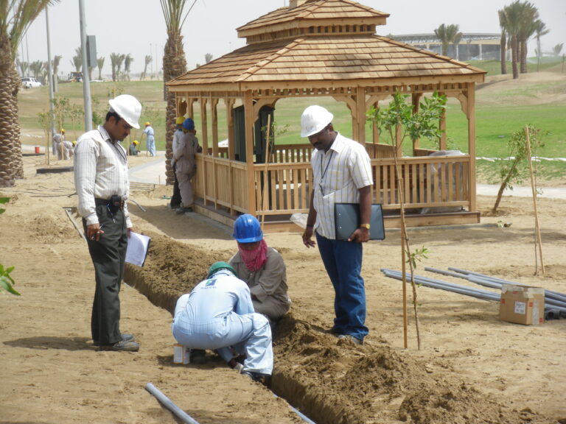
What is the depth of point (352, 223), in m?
11.13
